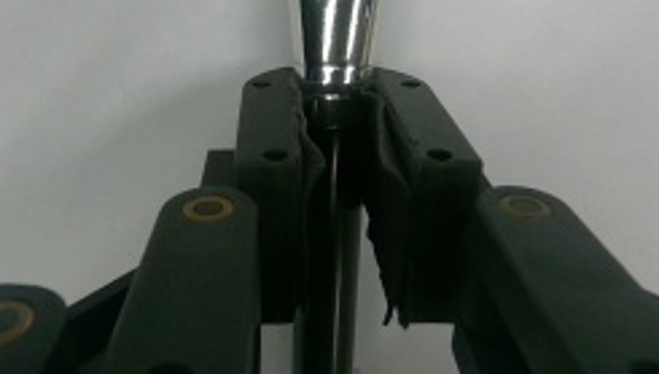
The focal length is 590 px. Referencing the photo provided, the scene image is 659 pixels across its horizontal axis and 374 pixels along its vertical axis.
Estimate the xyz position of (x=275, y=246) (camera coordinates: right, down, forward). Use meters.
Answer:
(-0.007, 0.008, 0.080)

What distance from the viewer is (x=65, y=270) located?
0.365ft

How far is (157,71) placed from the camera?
0.103 m

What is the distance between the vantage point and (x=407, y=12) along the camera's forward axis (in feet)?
0.349

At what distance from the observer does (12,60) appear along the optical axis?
99mm

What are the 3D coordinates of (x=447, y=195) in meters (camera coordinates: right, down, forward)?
(0.015, 0.001, 0.077)

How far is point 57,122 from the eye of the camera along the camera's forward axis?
0.338 feet

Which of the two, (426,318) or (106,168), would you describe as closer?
(426,318)

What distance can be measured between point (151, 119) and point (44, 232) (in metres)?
0.030

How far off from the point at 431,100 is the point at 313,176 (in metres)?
0.021

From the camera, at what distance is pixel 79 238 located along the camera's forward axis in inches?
4.32

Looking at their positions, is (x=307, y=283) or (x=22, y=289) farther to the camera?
(x=307, y=283)

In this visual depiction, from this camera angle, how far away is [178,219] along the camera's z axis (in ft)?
0.235

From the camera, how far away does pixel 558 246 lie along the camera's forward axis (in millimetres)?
70

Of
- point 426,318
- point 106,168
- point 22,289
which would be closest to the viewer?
point 22,289

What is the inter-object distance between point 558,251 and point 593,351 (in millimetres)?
16

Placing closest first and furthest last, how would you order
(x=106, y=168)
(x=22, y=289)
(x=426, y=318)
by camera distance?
(x=22, y=289) < (x=426, y=318) < (x=106, y=168)

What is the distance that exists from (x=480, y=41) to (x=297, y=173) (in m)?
0.053

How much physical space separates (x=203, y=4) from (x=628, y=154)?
8.9 cm

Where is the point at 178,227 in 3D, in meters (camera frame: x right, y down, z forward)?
(-0.018, 0.005, 0.070)

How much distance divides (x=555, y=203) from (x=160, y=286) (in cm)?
5.1

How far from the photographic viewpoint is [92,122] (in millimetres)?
104
